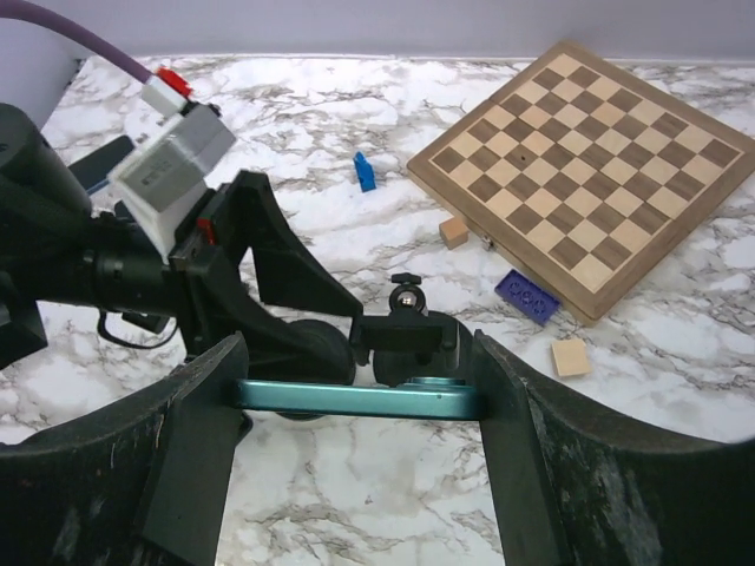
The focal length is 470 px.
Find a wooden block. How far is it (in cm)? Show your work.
Location: (572, 357)
Endpoints: (567, 340), (572, 376)
Size in the image = √((572 − 567)² + (376 − 340)²) = 36 px
True size ≈ 3.6 cm
Depth = focal length × true size / size in the image = 470 × 3.6 / 36 = 47.0 cm
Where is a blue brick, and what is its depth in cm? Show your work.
Location: (527, 298)
Endpoints: (501, 280), (552, 315)
Size in the image = √((552 − 501)² + (315 − 280)²) = 62 px
True size ≈ 6.5 cm
Depth = focal length × true size / size in the image = 470 × 6.5 / 62 = 49.3 cm
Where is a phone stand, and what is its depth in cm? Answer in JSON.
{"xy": [407, 334], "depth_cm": 30.9}
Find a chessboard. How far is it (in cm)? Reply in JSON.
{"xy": [590, 195], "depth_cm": 51.4}
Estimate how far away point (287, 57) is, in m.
0.742
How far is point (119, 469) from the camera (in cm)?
7.4
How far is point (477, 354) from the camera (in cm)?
14.1
